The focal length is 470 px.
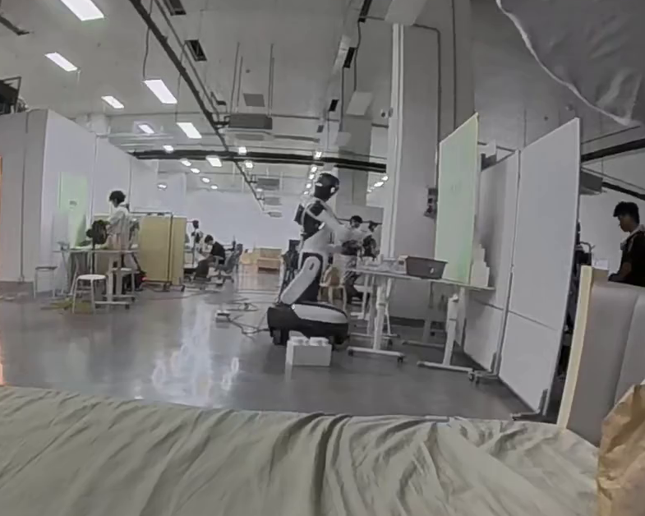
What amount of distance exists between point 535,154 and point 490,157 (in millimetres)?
1069

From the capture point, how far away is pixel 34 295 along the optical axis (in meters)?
5.818

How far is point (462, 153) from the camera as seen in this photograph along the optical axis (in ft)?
13.440

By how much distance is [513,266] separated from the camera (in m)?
3.338

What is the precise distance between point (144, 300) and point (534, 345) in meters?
4.887

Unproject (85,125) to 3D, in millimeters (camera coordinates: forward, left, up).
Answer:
(6981, 3736, 2391)

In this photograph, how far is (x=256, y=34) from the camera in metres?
6.856

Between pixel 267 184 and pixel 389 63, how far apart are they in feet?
8.630

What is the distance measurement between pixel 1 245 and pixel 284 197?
14.414 feet

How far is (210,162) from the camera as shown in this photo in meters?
7.263

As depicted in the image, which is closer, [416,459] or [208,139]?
[416,459]

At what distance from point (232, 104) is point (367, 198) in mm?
2763

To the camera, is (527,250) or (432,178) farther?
(432,178)

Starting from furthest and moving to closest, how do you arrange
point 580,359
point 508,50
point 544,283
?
1. point 508,50
2. point 544,283
3. point 580,359

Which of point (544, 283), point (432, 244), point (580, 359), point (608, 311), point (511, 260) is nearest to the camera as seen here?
point (608, 311)

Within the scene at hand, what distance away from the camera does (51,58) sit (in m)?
6.292

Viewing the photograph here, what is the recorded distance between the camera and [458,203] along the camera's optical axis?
13.540ft

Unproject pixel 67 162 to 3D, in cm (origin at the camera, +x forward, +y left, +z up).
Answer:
(650.9, 380.9, 167.7)

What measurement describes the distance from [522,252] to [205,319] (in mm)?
3310

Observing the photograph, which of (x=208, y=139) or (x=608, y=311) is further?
(x=208, y=139)

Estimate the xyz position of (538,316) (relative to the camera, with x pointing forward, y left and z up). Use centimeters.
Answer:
(282.6, -139.3, -30.5)

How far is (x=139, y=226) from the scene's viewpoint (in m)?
6.712

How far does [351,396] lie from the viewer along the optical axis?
2755 mm
